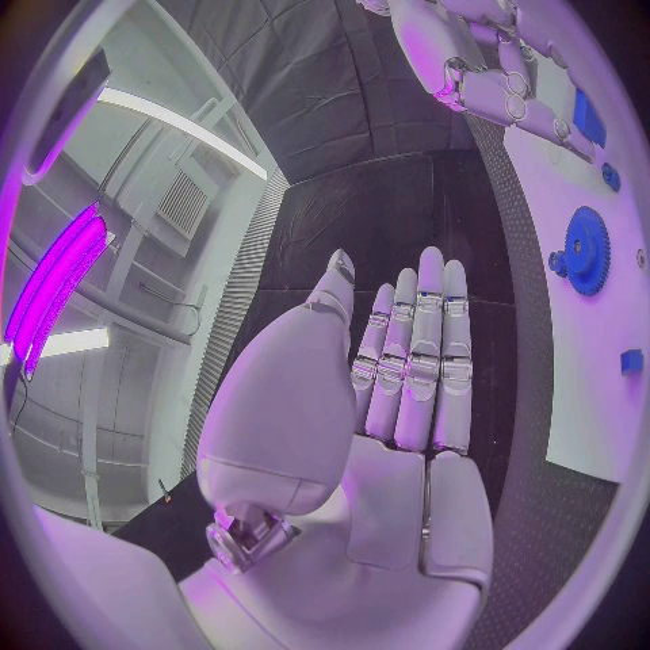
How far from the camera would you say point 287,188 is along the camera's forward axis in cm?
134.1

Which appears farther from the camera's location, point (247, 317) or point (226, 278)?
point (226, 278)

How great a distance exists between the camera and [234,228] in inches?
61.92

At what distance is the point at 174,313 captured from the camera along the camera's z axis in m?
1.639

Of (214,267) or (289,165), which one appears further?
(214,267)

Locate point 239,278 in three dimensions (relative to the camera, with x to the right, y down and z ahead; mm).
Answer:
(-683, -305, 1295)

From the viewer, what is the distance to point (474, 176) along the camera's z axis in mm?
697

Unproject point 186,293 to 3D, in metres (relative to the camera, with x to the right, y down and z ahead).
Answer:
(-1.526, -0.299, 1.619)

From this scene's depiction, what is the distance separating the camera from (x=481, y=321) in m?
0.561

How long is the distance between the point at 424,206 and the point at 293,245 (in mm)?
774

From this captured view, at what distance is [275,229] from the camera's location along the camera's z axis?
1230 mm

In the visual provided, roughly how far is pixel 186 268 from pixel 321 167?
5.582 feet

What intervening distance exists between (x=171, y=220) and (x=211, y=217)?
22.00 inches

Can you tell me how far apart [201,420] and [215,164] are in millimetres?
2459

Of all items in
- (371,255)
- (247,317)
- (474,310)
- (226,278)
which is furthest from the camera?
(226,278)

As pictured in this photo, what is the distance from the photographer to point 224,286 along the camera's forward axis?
1343 millimetres

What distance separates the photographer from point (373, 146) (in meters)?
0.978
